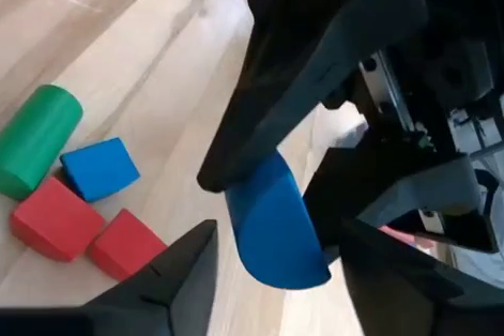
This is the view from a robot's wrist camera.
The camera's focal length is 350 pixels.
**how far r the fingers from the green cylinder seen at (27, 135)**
144 millimetres away.

